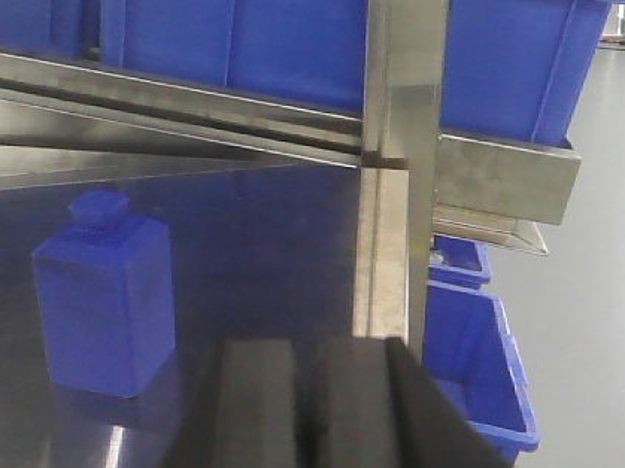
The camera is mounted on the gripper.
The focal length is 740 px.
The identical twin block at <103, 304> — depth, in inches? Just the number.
12.7

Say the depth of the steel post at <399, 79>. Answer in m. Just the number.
0.582

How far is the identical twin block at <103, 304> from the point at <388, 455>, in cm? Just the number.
25.2

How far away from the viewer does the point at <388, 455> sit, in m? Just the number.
0.090

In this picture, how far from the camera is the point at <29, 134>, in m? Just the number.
0.649

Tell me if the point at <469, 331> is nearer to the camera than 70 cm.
no

